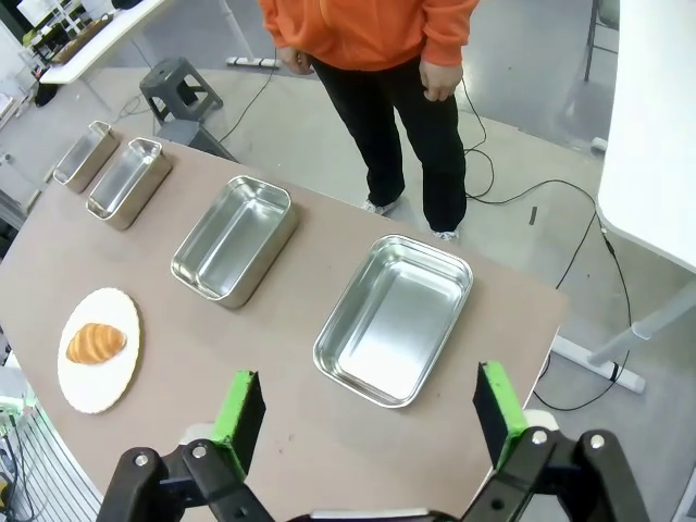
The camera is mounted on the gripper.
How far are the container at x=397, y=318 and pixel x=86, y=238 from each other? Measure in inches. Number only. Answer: 26.1
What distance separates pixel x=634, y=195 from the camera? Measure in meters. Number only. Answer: 0.472
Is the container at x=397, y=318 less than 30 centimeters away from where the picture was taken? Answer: no
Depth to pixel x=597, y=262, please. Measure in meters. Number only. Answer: 1.293
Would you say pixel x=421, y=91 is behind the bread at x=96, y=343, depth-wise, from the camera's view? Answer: yes
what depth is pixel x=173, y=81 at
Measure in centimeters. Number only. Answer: 177.1
